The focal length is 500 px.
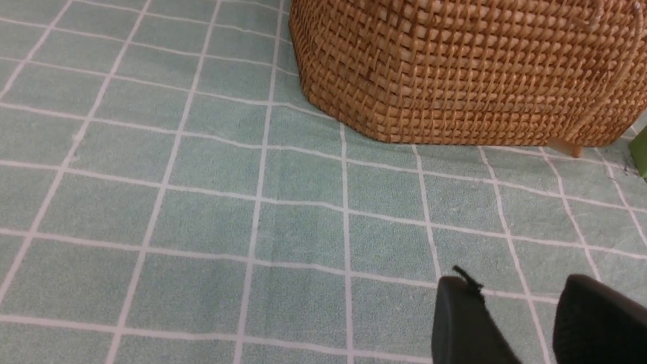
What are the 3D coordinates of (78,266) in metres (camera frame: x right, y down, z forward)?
(-0.104, 0.036, 0.215)

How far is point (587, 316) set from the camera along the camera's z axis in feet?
0.35

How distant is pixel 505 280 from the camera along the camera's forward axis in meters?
0.26

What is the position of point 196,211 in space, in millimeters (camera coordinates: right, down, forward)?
(-63, 15, 249)

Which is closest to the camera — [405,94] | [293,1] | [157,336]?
[157,336]

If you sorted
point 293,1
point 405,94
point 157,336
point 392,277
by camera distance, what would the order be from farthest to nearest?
point 293,1, point 405,94, point 392,277, point 157,336

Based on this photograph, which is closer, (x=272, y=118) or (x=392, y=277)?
(x=392, y=277)

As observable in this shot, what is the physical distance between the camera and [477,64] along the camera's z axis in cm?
28.5

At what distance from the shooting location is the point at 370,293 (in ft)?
0.78

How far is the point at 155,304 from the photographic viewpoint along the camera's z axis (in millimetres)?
211

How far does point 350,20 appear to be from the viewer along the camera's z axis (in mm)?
284

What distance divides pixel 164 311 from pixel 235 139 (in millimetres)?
114

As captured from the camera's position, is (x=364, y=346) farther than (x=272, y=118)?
No

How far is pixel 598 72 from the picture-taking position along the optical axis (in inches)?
12.24

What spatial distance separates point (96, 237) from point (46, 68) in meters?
0.13

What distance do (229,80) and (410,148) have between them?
0.12 meters

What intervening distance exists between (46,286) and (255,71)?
0.625ft

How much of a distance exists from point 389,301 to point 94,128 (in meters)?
0.18

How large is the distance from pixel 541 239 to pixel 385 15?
15.4 cm

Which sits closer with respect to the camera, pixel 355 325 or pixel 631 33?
pixel 355 325

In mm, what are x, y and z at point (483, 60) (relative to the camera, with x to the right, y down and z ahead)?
(89, -68, 283)

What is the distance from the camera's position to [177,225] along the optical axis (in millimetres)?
241

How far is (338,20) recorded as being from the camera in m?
0.29
